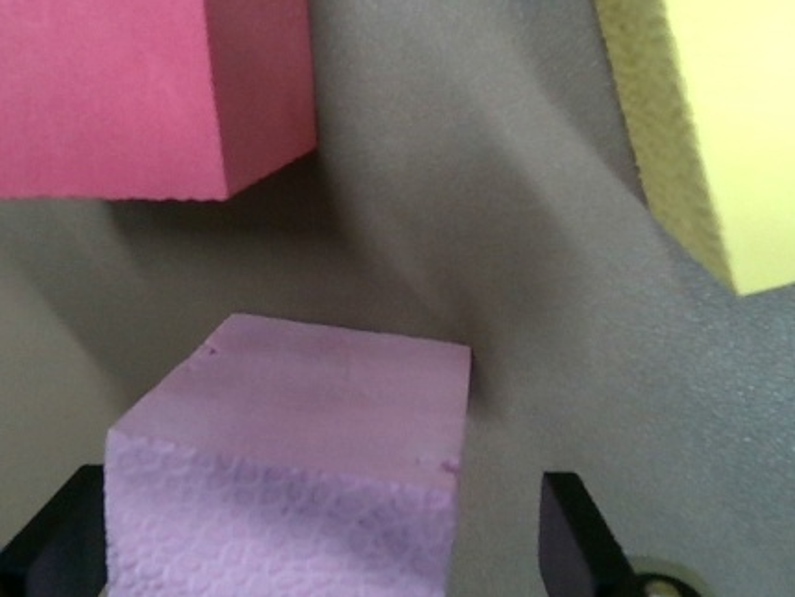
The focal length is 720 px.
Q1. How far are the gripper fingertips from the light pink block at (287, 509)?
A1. Approx. 5.1 cm.

